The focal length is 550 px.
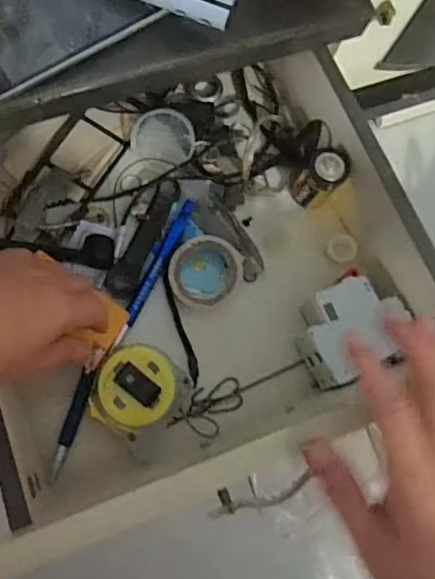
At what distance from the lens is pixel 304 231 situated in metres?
0.481

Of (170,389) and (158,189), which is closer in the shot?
(170,389)

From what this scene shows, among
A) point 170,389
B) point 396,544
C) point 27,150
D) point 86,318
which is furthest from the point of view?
point 27,150

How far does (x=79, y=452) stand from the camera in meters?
0.406

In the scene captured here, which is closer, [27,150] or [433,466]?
[433,466]

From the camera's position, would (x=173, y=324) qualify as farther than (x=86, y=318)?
Yes

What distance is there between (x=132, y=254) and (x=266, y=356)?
134mm

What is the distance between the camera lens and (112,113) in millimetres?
466

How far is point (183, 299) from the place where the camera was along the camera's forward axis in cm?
44.0

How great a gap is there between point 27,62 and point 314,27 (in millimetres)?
193

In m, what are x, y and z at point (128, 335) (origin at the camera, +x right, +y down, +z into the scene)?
(-0.071, 0.035, 0.429)

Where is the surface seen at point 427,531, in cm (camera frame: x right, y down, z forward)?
(9.5, 11.1, 28.7)

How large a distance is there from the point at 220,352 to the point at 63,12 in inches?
10.69

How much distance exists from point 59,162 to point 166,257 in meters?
0.121

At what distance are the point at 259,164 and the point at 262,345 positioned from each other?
0.159 meters

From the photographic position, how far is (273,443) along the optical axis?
0.327 metres

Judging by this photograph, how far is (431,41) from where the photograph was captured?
489mm

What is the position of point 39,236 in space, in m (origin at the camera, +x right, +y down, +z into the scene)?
(-0.145, -0.043, 0.429)

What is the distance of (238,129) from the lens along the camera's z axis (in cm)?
49.2

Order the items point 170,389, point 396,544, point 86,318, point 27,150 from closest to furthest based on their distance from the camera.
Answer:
1. point 396,544
2. point 86,318
3. point 170,389
4. point 27,150

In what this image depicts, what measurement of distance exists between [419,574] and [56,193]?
1.128 feet

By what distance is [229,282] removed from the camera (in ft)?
1.461

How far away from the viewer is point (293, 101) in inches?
19.24
